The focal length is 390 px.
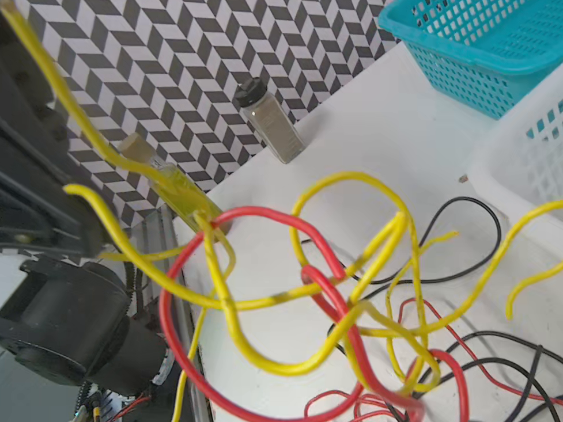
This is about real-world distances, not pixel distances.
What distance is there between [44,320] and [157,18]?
416 millimetres

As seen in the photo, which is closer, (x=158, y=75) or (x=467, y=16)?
(x=467, y=16)

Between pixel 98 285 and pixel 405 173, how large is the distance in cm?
32.5

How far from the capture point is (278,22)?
62.8 centimetres

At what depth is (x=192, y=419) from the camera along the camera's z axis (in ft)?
1.21

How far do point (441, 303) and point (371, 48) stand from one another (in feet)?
1.67

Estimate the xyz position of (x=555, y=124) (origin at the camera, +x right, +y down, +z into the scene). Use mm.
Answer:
(196, -59, 247)

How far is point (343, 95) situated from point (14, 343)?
499 millimetres

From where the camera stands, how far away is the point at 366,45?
68.0cm

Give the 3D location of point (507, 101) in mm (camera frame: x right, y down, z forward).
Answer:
(221, -101, 347)

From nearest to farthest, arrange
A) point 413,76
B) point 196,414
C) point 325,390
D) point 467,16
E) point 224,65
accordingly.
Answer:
point 325,390 → point 196,414 → point 467,16 → point 413,76 → point 224,65

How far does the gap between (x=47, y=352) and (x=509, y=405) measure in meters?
0.35

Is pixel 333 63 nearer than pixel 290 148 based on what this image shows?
No

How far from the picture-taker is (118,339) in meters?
0.37

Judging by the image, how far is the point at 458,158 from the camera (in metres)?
0.41

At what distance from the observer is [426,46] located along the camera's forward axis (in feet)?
1.29

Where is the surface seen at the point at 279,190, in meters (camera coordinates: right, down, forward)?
(0.004, -0.025, 0.553)

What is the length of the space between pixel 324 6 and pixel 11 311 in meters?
0.56

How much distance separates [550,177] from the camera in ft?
0.85

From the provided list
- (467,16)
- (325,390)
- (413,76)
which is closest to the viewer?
(325,390)

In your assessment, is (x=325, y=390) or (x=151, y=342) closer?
(x=325, y=390)

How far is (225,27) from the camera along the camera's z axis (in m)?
0.61

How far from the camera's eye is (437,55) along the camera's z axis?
414 mm
